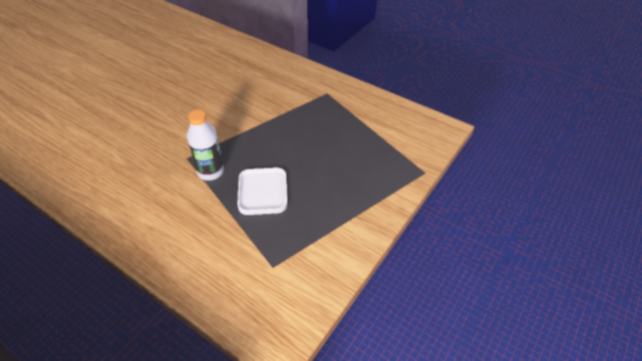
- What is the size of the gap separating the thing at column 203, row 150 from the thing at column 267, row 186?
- around 41 millimeters
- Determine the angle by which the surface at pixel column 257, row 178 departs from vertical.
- around 90 deg
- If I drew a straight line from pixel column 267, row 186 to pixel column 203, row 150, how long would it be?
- around 142 millimeters
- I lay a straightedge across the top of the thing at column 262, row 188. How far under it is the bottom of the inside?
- around 9 millimeters
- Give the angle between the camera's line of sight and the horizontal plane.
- around 48 deg
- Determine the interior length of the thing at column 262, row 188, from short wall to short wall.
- around 103 millimeters
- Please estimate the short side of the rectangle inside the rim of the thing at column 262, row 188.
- around 88 millimeters
